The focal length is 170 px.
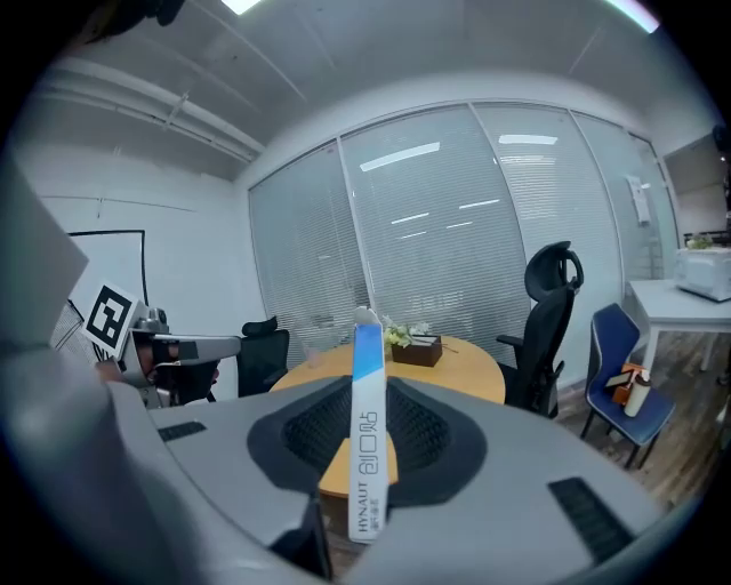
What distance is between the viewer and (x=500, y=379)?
0.448 meters

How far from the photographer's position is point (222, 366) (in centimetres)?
109.1

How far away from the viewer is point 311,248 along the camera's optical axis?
1.316m

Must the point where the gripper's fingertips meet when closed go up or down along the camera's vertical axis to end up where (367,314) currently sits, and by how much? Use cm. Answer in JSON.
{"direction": "up", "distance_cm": 3.6}

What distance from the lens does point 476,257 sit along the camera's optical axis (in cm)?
98.6

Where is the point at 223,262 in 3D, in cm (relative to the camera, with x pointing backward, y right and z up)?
(-128.4, -132.8, 27.9)

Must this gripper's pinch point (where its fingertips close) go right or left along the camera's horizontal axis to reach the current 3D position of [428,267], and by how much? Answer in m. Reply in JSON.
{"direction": "right", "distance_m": 0.399}

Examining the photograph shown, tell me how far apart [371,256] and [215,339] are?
1.092 metres

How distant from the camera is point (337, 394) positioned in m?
0.089

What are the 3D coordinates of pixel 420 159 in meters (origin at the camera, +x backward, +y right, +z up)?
(-1.001, 0.364, 0.934)

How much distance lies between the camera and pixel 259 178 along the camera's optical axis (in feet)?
4.471

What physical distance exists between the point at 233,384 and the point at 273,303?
0.806 m

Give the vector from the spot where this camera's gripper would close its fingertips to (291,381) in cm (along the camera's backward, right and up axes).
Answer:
(-63.7, -36.8, -37.7)

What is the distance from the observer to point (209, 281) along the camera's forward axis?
1.141 metres

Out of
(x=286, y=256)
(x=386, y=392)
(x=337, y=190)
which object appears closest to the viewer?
(x=386, y=392)

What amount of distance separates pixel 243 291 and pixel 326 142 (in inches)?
60.98

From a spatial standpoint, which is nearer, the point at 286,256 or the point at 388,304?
the point at 388,304

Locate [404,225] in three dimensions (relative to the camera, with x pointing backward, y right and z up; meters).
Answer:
(-1.095, 0.241, 0.449)

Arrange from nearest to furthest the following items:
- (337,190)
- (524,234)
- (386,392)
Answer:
(386,392) → (524,234) → (337,190)

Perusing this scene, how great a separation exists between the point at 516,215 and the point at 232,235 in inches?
94.19

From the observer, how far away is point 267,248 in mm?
1440

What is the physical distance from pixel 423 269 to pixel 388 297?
301mm

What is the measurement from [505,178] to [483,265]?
0.633m

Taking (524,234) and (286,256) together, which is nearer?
(524,234)

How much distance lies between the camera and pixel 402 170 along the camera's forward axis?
1049 mm

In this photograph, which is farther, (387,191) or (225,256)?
(225,256)

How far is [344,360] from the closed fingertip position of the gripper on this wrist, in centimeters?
86.7
